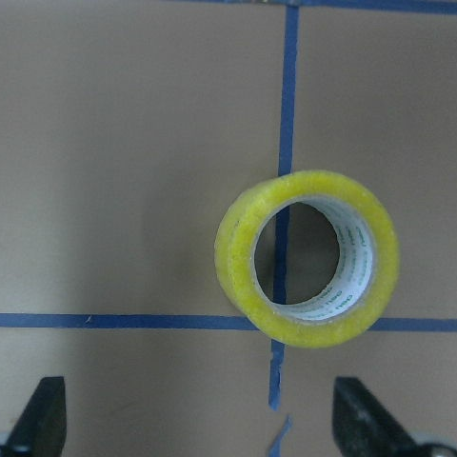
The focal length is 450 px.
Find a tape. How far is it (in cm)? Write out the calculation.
Position in the image: (237, 259)
Opposite edges: (221, 286), (396, 235)
Size in the image = √((396 − 221)² + (286 − 235)²) = 182 px
Physical size ≈ 11.6 cm
Distance from the camera = focal length × physical size / size in the image = 450 × 11.6 / 182 = 28.7 cm
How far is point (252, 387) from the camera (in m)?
0.317
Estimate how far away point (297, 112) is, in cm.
30.0
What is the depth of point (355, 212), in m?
0.282
